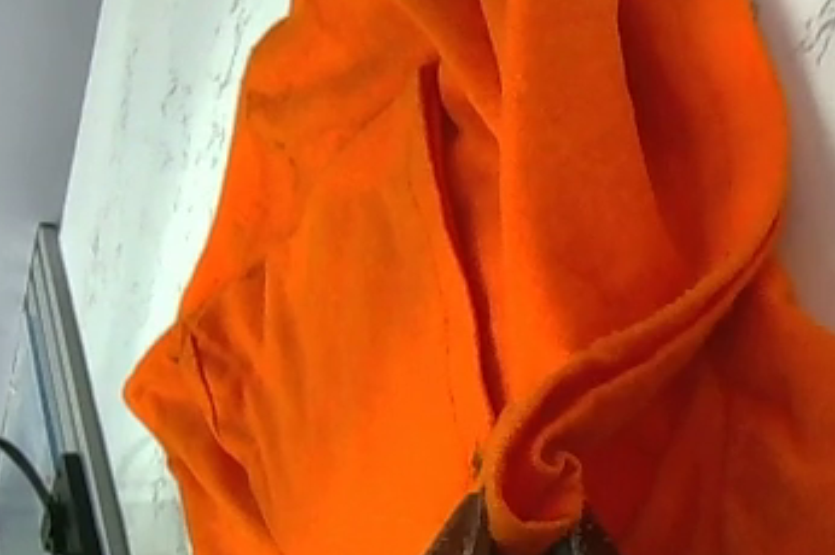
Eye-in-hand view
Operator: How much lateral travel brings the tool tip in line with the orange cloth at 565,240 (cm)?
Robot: 0.7 cm to the right
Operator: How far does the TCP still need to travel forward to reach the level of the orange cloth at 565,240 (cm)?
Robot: 3.7 cm
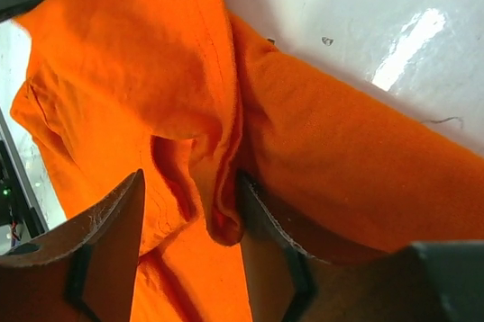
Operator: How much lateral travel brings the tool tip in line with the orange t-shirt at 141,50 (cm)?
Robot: 1.9 cm to the left
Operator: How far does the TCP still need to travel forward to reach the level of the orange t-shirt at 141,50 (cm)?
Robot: 3.7 cm
